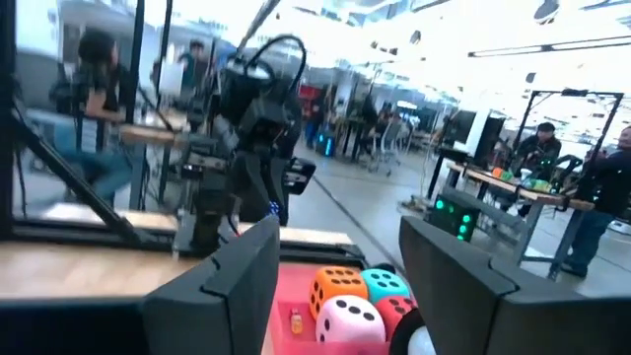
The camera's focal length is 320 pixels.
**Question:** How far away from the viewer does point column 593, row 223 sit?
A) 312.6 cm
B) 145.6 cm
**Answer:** A

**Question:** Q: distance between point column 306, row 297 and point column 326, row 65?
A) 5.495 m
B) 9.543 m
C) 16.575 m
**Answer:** A

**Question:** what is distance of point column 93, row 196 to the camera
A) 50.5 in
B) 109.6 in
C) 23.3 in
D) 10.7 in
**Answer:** C

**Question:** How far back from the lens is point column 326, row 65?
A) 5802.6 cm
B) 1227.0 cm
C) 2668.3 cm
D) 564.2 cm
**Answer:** D

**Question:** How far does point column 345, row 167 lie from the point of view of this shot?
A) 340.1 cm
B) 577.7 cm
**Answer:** B

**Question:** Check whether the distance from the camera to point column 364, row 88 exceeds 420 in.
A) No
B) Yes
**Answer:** A

